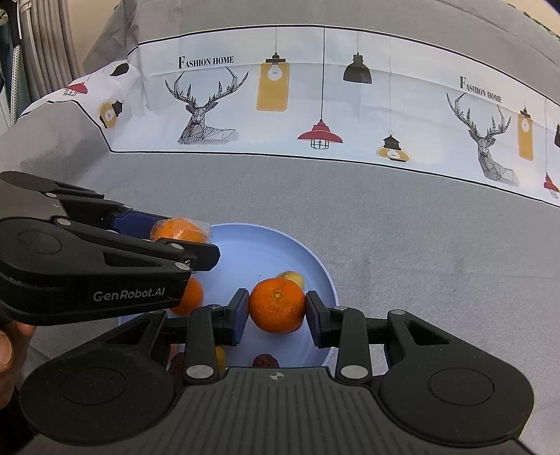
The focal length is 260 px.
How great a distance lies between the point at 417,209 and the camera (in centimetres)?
33.4

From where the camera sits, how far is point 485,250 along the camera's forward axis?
10.88 inches

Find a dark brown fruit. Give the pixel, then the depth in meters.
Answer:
(264, 361), 0.187 meters

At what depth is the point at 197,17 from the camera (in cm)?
41.0

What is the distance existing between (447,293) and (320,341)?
0.22 metres

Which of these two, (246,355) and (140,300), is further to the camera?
(246,355)

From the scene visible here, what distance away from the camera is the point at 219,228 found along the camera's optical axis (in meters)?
0.28

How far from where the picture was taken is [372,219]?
32.1 cm

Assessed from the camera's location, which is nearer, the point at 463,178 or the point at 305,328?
the point at 305,328

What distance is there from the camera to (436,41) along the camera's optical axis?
36.2 cm

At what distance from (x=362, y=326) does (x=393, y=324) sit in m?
0.01

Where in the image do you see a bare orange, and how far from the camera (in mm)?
(277, 305), 138 mm

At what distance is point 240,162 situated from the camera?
417 mm

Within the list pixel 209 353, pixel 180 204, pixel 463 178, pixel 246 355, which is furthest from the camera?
pixel 463 178

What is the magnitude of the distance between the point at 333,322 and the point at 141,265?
0.08 meters

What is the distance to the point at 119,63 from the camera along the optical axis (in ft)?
1.62

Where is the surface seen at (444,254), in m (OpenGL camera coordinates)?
(0.205, -0.024, -0.277)

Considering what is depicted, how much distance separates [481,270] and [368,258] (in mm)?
159

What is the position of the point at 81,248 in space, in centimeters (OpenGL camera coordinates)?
(-7.3, -0.5, -7.8)
